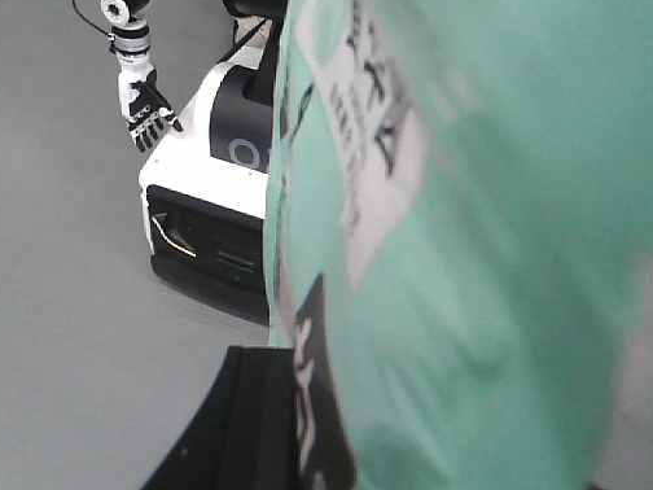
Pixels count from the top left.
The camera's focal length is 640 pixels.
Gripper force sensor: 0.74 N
### Please tell me the depth of the mint-green printed plastic pouch seen at (476,191) as seen from the camera.
0.096 m

### Estimate how far from the lens the point at (298,396) is.
0.107 m

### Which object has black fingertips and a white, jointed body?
A robotic hand

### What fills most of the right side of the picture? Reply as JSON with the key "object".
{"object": "printed plastic packaging"}

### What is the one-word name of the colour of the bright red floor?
Grey

### Is the point at (622,27) less than 0.2 m from the camera? (yes/no)
Yes

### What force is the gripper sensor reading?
0.74 N

### Estimate the depth separation of the grey floor seen at (34,322) relative to the point at (290,261).
1.180 m

